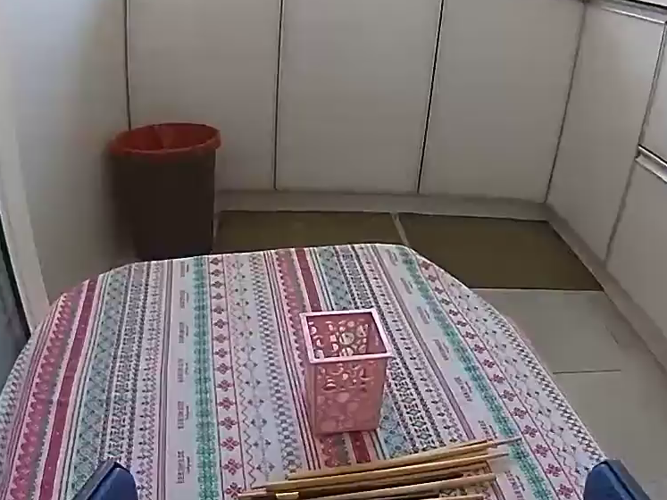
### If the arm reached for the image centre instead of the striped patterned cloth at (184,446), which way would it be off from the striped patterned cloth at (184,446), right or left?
Right.

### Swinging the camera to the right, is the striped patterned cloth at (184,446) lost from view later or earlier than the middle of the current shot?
Earlier.

